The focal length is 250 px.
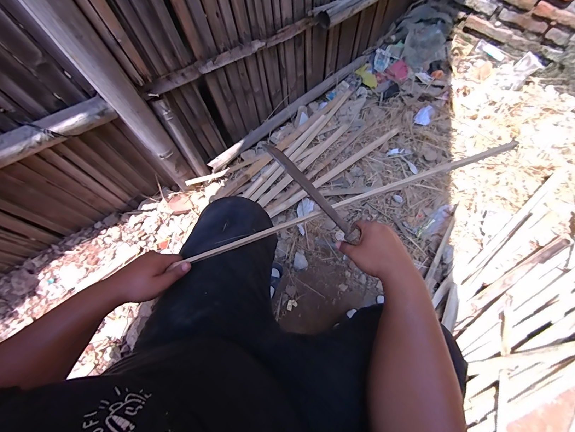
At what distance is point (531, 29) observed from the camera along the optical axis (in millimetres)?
1057

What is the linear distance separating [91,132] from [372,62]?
3.975 feet

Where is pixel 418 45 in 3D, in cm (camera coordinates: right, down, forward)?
(64.6, -84.2, 121.2)

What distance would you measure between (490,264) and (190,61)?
1095mm

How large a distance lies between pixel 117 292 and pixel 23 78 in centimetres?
51.8

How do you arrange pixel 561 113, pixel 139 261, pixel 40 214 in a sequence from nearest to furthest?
pixel 139 261, pixel 40 214, pixel 561 113

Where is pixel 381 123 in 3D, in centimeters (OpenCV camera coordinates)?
(40.8, -40.2, 106.2)

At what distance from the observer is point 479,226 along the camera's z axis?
0.840 meters

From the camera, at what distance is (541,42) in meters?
1.058

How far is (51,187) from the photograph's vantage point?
699mm

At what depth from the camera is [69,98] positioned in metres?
0.586

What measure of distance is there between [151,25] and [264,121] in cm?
48.7

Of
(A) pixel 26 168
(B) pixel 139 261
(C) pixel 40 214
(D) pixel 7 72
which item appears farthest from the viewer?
(C) pixel 40 214

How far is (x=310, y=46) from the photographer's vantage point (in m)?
0.958

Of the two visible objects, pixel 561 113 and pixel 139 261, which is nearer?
pixel 139 261

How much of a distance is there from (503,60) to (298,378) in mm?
1586

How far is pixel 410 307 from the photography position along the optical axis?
1.054 feet

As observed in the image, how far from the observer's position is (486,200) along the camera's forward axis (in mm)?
876

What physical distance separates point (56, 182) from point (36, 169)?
67 mm

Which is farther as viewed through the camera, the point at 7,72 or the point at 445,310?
the point at 445,310

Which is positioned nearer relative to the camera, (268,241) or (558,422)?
(268,241)

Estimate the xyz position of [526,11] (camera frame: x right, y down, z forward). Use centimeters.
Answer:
(101.5, -86.7, 104.2)

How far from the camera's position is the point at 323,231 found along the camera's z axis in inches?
35.10
